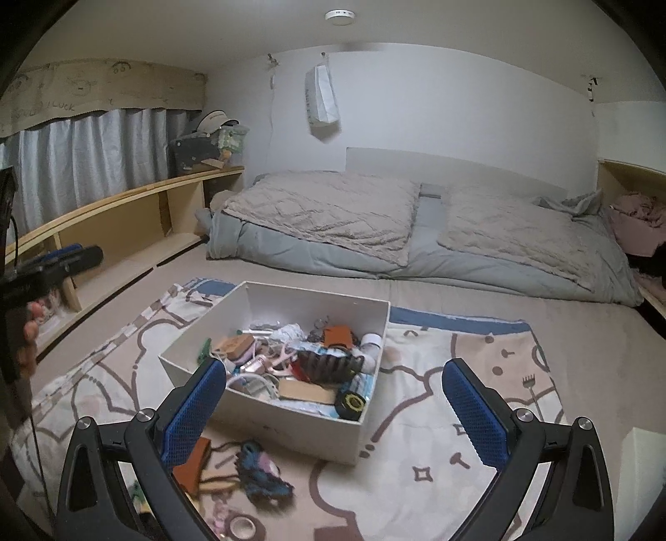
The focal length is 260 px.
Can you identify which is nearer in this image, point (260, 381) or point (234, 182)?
point (260, 381)

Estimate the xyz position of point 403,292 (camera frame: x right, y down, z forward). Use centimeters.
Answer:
(20.5, 1.8, 75.3)

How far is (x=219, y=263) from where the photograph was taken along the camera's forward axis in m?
0.88

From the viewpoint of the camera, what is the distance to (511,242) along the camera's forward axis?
0.73 m

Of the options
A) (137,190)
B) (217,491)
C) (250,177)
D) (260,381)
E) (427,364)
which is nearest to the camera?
(217,491)

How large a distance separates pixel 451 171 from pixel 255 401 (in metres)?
1.17

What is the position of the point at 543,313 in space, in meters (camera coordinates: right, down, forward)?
(0.646, 0.084, 0.598)

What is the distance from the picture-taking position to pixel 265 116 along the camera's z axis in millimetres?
1085

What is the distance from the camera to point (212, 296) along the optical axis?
0.63 metres

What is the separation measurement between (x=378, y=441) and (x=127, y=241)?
119.2 cm

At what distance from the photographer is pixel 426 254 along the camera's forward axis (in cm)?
80.3

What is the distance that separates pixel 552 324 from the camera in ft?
1.79

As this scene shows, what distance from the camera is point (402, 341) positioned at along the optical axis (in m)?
0.51

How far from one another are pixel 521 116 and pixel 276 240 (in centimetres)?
127.4

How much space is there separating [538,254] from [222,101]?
1685 mm

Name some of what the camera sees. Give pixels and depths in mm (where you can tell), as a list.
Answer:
- patterned mat [437, 479]: 252 mm
- white box [287, 425]: 269 mm
- tape roll [242, 527]
- white block [641, 470]

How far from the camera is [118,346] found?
41.7cm

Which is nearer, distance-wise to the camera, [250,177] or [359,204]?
[359,204]
